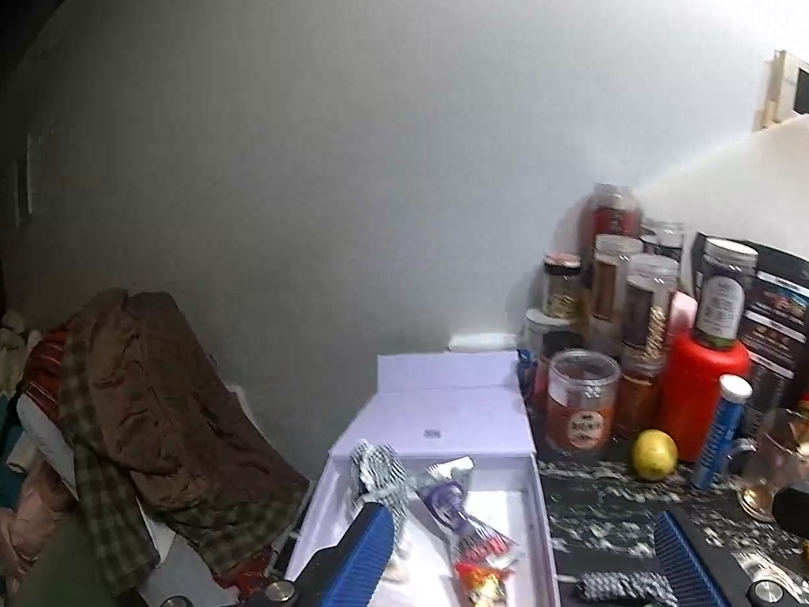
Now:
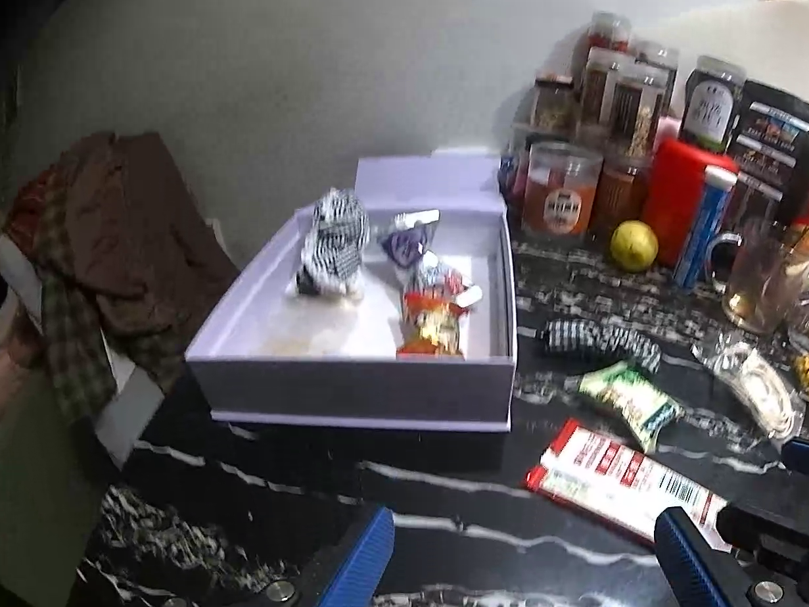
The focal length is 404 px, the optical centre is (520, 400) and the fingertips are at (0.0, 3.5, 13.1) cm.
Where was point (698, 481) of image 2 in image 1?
out of view
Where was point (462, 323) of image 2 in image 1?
[508, 584]
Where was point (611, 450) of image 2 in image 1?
out of view
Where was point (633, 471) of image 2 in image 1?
out of view
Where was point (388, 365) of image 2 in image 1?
out of view
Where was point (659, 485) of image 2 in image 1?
out of view
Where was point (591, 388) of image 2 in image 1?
out of view
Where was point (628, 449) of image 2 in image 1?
out of view
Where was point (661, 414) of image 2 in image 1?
out of view
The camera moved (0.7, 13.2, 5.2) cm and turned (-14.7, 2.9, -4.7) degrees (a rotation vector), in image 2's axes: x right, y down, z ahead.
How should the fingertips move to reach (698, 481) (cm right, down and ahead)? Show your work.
Match in image 1: out of view, so can't triangulate
Depth: about 25.3 cm
Right of the camera: about 12.2 cm
Down from the camera: about 5.6 cm
From the fingertips = (right, down, depth) - fingertips = (12.2, 5.6, 25.3) - (0.0, 3.5, 13.1) = (12.2, 2.1, 12.2) cm
If I closed now, would that point be between the fingertips? no
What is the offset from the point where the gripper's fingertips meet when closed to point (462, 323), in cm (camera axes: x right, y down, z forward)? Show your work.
Match in image 1: (508, 584)
Lens distortion: too large to triangulate
Depth: about 32.9 cm
Right of the camera = (x - centre x) * depth / focal length = (462 - 520) * 32.9 / 404 = -4.7 cm
Down from the camera = (y - centre y) * depth / focal length = (323 - 400) * 32.9 / 404 = -6.3 cm
From the fingertips = (right, down, depth) - fingertips = (-4.7, -6.3, 32.9) - (0.0, 3.5, 13.1) = (-4.7, -9.8, 19.8) cm
If I closed now, would that point be between the fingertips? no
